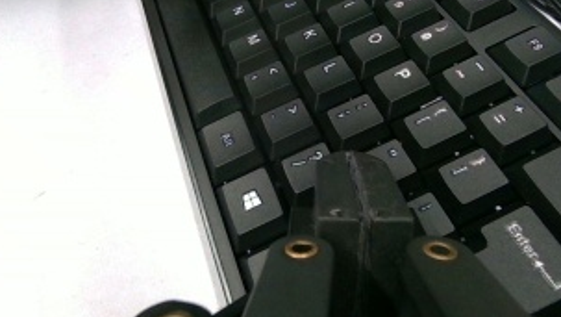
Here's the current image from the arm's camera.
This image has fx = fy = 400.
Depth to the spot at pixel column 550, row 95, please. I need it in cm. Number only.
11.0
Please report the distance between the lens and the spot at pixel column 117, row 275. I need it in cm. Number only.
13.3
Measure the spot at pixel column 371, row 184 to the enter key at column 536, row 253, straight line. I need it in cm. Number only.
4.8
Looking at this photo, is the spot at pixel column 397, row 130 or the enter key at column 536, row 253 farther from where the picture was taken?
spot at pixel column 397, row 130
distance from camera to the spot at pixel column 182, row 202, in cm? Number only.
14.1
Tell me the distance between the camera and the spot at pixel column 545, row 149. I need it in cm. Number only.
10.6
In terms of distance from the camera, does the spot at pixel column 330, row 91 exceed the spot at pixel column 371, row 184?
Yes.
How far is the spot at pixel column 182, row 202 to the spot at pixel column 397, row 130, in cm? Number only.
7.6
